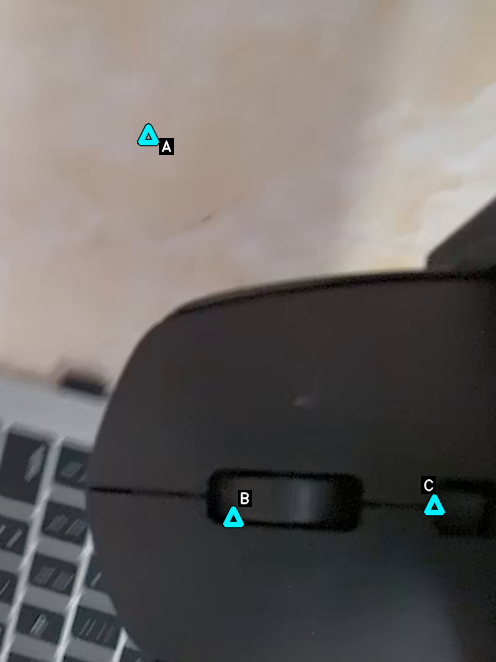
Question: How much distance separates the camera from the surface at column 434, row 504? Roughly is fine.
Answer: 83 mm

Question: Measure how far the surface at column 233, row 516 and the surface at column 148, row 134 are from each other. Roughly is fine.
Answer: 172 mm

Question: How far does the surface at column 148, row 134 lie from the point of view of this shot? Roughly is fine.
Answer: 232 mm

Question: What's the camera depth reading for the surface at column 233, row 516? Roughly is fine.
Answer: 85 mm

